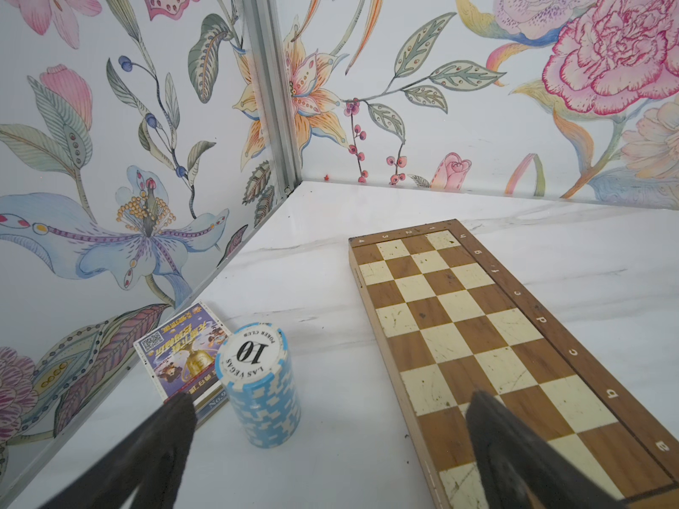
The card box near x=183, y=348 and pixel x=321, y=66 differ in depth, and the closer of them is the card box near x=183, y=348.
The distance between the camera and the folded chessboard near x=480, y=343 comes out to eight inches.
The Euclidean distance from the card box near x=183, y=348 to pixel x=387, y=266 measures seven inches.
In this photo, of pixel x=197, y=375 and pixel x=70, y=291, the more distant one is pixel x=70, y=291.
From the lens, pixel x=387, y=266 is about ten inches away.
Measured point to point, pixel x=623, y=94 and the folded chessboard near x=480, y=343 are fourteen inches apart.
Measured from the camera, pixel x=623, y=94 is thirteen inches away.
